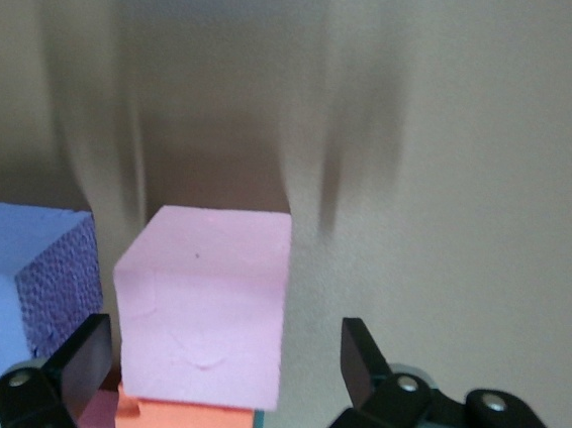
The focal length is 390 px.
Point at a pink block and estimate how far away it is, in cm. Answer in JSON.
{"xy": [200, 282], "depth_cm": 13.3}
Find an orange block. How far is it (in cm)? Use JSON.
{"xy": [137, 413], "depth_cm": 16.0}
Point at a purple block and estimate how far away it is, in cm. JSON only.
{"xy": [13, 281], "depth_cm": 14.3}
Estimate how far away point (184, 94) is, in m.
0.173
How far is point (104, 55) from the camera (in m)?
0.170
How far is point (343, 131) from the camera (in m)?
0.172
